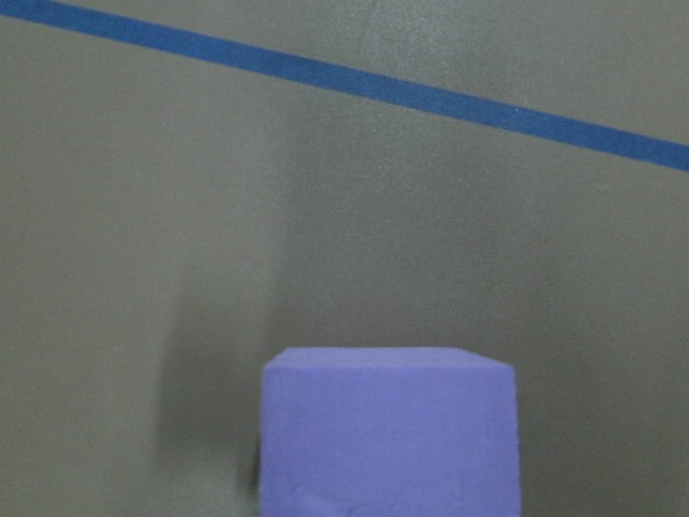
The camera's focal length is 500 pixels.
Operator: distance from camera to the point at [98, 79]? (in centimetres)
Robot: 18.5 centimetres from the camera.
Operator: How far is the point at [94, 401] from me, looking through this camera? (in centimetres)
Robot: I'd say 17.2 centimetres.
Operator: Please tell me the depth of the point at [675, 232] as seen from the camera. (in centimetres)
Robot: Estimated at 18.5 centimetres.
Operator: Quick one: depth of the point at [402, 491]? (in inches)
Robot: It's 4.5 inches away.
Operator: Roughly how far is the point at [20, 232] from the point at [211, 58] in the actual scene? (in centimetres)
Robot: I'd say 9.4 centimetres.
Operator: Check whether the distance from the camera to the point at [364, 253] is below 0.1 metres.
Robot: No.
